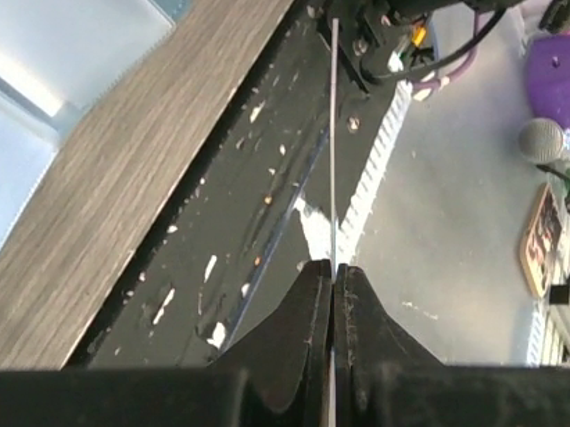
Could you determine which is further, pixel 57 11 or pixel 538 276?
pixel 538 276

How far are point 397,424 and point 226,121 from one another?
1.008 feet

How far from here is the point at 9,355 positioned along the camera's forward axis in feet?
0.75

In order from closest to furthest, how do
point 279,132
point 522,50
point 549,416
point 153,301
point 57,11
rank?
point 549,416
point 57,11
point 153,301
point 279,132
point 522,50

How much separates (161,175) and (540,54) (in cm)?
61.7

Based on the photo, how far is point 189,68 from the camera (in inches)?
12.00

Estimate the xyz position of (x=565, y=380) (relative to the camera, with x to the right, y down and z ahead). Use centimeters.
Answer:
(1.6, 0.9, 3.2)

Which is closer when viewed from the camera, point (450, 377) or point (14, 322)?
point (450, 377)

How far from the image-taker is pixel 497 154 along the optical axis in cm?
63.3

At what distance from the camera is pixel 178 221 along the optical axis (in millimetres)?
292

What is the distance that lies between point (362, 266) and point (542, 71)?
465 millimetres

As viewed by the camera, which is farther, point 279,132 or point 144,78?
point 279,132

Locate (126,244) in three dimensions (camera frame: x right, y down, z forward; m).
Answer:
(-0.068, 0.013, 0.270)

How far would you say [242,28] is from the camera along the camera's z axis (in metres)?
0.34

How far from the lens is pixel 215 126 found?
329mm

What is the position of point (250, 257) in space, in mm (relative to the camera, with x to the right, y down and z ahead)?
(-18, 23, 327)

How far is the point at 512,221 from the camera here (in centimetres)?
65.0

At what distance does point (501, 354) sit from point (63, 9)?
1.722 ft

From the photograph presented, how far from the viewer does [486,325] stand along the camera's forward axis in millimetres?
563

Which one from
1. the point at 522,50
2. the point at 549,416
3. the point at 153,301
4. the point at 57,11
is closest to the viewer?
the point at 549,416

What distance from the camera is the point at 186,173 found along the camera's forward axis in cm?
30.5

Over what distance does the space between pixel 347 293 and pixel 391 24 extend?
0.38 meters

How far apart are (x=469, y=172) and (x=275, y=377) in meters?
0.52
